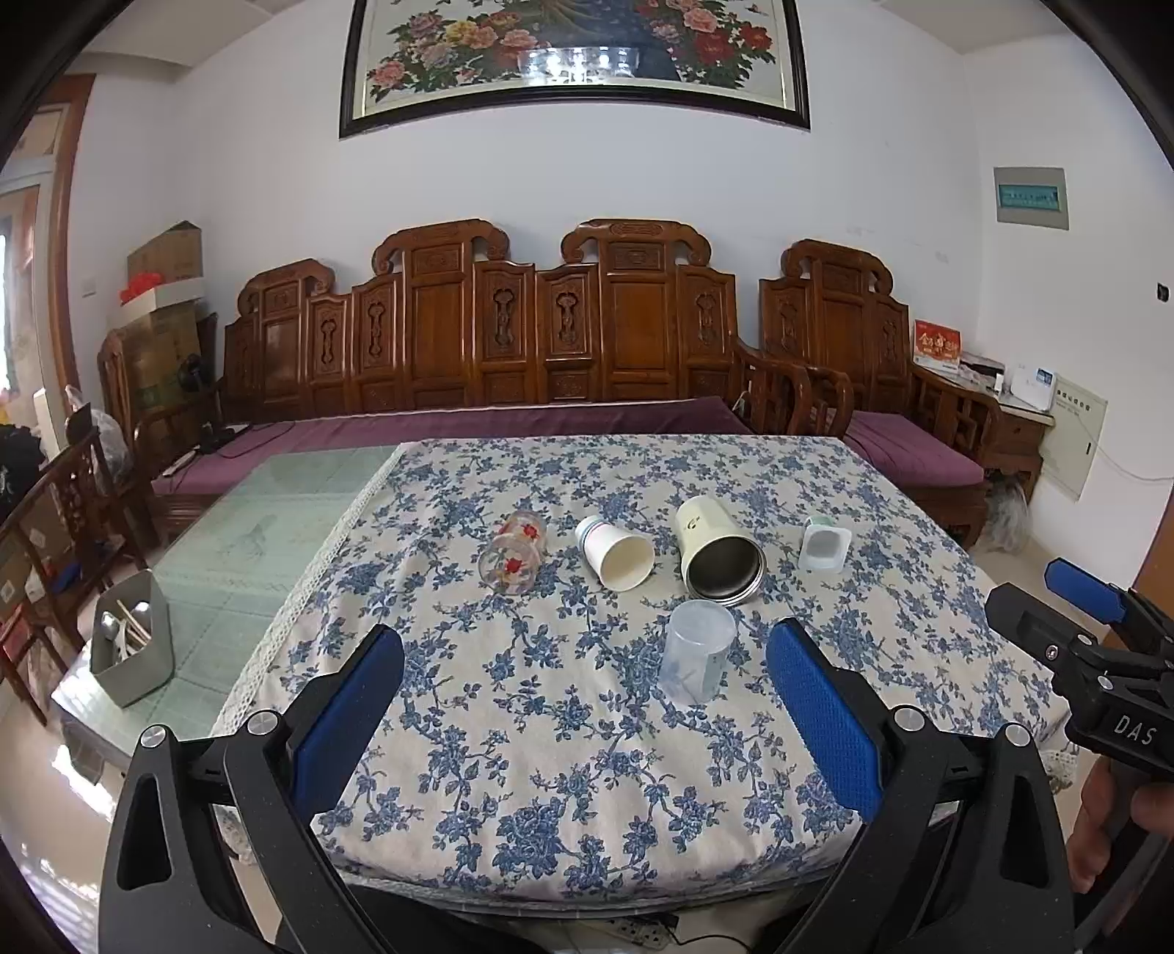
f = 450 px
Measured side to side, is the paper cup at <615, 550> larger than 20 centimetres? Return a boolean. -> false
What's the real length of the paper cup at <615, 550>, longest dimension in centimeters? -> 9.4 centimetres
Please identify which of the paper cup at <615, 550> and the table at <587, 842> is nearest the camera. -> the table
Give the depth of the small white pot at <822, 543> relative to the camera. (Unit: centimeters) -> 51.3 centimetres
